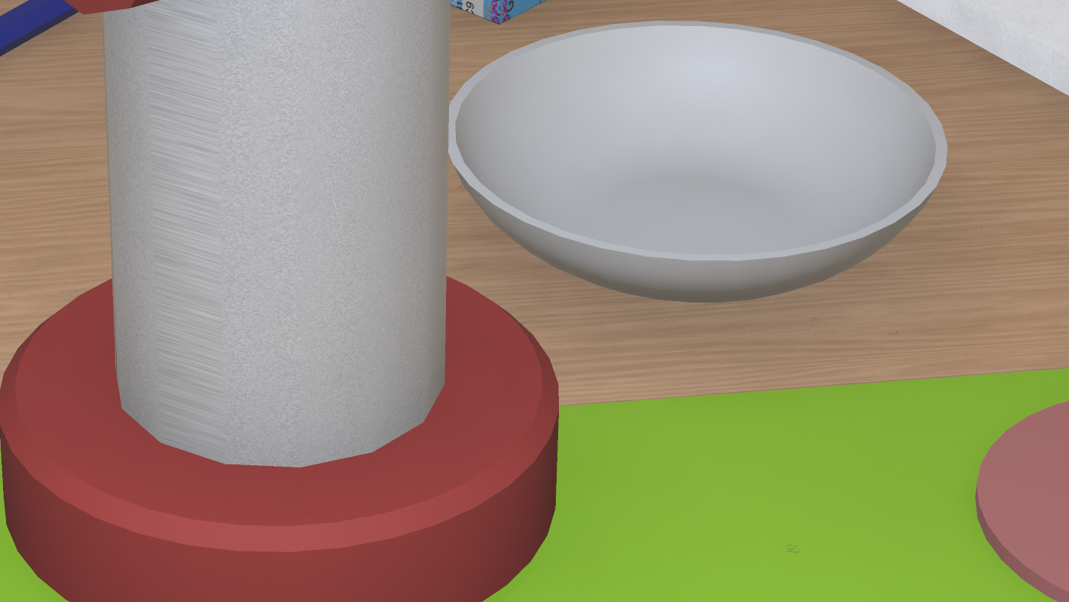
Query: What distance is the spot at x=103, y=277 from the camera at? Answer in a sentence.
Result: From the lens, the spot at x=103, y=277 is about 940 millimeters away.
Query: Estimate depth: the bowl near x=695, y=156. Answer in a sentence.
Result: The distance between the lens and the bowl near x=695, y=156 is 994 millimeters.
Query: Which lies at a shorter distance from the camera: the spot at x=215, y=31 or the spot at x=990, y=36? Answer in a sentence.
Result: Of the spot at x=215, y=31 and the spot at x=990, y=36, the shallower in depth is the spot at x=215, y=31.
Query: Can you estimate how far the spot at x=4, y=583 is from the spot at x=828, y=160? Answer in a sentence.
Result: The actual distance between the spot at x=828, y=160 and the spot at x=4, y=583 is close to 274 millimeters.
